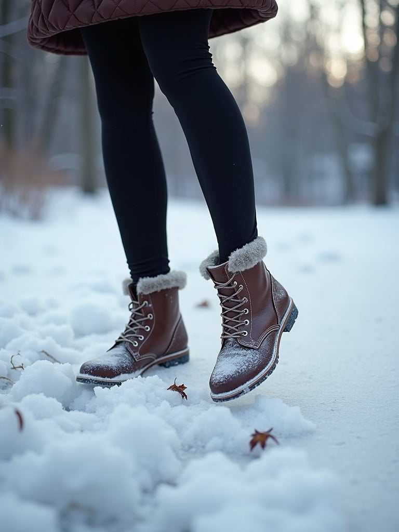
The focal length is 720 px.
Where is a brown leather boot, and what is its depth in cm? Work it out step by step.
Pixel: (247, 319)
Endpoints: (244, 393), (252, 241)
Size in the image = √((252 - 244)² + (393 - 241)²) = 152 px
Actual size ≈ 29.4 cm
Depth = focal length · actual size / size in the image = 720 · 29.4 / 152 = 139.3 cm
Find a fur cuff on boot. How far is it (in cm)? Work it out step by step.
Pixel: (238, 257)
Endpoints: (199, 270), (267, 248)
Size in the image = √((267 - 199)² + (270 - 248)²) = 71 px
Actual size ≈ 13.6 cm
Depth = focal length · actual size / size in the image = 720 · 13.6 / 71 = 137.9 cm
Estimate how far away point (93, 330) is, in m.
1.885
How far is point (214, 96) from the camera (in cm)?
135.4
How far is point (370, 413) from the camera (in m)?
1.291
